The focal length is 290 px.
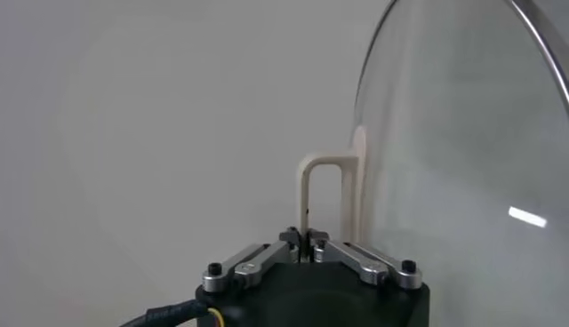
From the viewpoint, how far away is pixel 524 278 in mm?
204

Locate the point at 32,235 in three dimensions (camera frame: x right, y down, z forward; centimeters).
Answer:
(-54.2, 14.5, 62.4)

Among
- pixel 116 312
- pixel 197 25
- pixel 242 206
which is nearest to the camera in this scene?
pixel 197 25

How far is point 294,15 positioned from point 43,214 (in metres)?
0.65

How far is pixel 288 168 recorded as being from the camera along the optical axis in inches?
22.90

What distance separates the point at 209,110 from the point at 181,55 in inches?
4.25

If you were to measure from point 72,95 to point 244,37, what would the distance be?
346 mm

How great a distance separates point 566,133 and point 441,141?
0.14m

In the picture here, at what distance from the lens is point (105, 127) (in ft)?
1.85

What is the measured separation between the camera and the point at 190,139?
0.57 m

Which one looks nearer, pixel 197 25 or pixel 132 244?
pixel 197 25

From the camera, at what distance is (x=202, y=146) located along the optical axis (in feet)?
1.88

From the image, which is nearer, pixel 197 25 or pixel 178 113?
pixel 197 25

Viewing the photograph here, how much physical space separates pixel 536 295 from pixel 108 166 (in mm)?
657

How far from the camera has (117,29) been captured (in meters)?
0.52

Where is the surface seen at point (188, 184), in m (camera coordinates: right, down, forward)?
(-0.195, 0.032, 0.593)

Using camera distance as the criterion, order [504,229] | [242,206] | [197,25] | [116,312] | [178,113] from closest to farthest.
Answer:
[504,229]
[197,25]
[178,113]
[242,206]
[116,312]

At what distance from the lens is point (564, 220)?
0.18 metres

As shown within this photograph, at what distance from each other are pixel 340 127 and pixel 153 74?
36.2 centimetres

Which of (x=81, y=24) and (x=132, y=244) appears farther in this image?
(x=132, y=244)

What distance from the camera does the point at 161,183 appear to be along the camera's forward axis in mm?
592

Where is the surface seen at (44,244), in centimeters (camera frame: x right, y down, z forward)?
(-52.0, 16.6, 63.0)

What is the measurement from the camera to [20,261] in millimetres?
640
